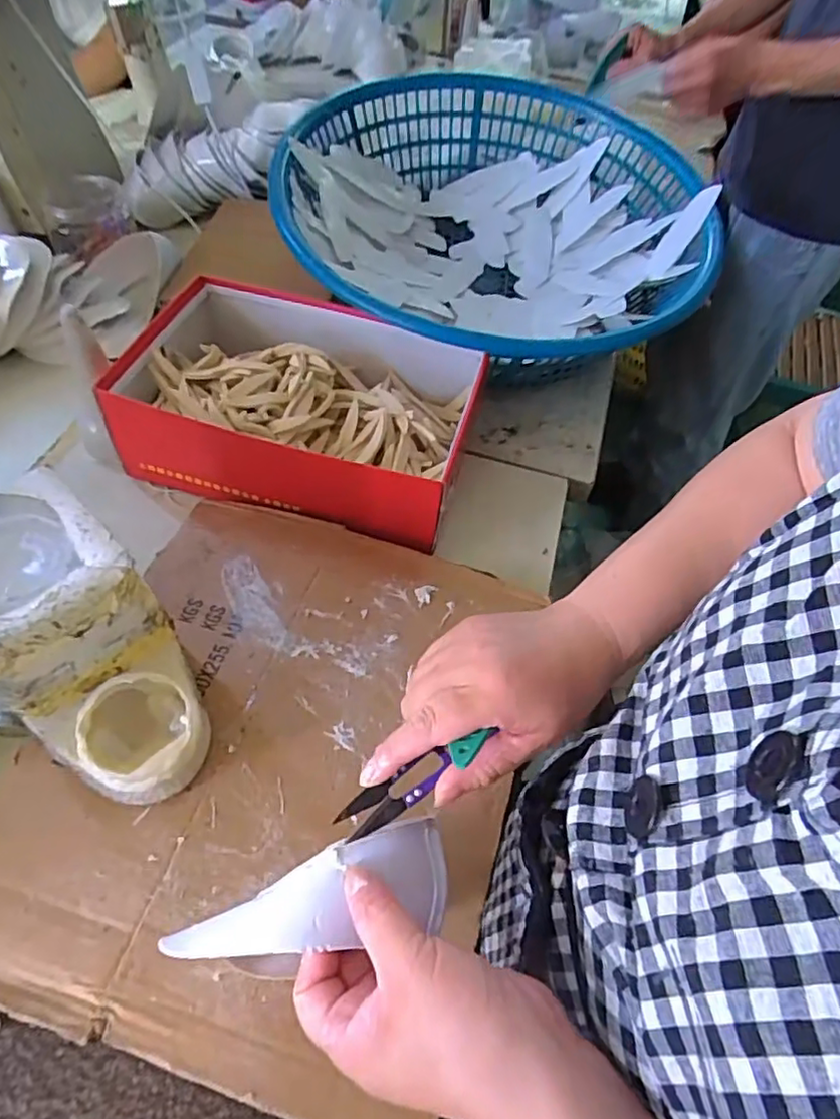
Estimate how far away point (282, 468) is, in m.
0.583
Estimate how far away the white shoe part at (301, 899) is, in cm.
30.7
